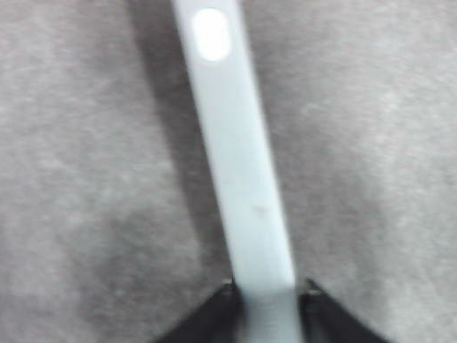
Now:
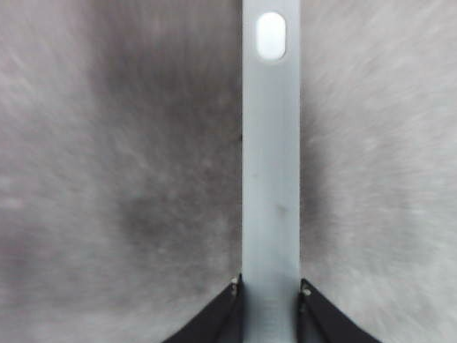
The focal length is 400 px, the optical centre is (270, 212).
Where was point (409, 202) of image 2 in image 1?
[452, 173]
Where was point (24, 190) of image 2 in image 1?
out of view
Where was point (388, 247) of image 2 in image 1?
[430, 240]
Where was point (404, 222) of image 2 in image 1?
[448, 202]
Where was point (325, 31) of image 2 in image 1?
out of view
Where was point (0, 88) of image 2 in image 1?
out of view
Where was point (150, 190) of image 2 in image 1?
[96, 213]
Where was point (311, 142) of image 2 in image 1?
[305, 112]
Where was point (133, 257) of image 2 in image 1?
[86, 304]
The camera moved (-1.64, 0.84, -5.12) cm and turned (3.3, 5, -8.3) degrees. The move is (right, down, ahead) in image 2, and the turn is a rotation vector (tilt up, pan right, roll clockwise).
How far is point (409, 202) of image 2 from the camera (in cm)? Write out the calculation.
Match in image 1: (452, 173)
Lens distortion: small
Without the rotation = (452, 173) rotated by (-3.3, -5, 8.3) degrees = (413, 220)
Shift in y = 220 - 202 = 18 px
Pixels from centre = 220 - 212 = 8 px
Depth = (focal length * move down - pixels from centre * move ahead) / shift = (400 * 0.84 - 8 * (-5.12)) / 18 = (336 - (-40.96)) / 18 = 376.96 / 18 = 20.9 cm
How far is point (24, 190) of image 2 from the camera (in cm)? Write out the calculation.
Match in image 1: out of view, so can't triangulate
Depth: about 17.4 cm
